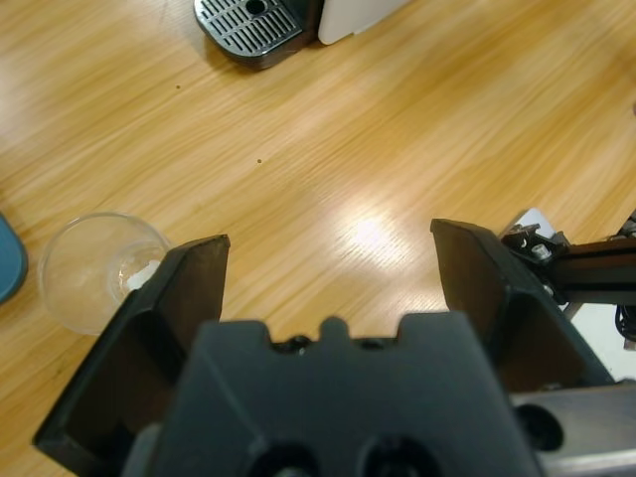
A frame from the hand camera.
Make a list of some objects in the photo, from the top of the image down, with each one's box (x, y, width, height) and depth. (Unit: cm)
1. black coffee machine: [195, 0, 128, 70]; 26.7 cm
2. blue object: [0, 215, 28, 88]; 22.9 cm

